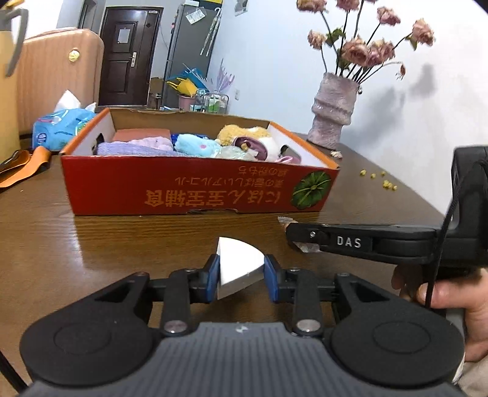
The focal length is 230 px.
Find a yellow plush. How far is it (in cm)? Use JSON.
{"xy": [231, 131], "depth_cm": 39.1}
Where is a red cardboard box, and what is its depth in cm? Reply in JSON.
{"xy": [102, 185], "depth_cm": 18.7}
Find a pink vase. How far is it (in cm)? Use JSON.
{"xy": [332, 108], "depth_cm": 60.2}
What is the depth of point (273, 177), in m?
0.248
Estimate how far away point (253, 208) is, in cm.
27.0
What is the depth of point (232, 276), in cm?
13.5
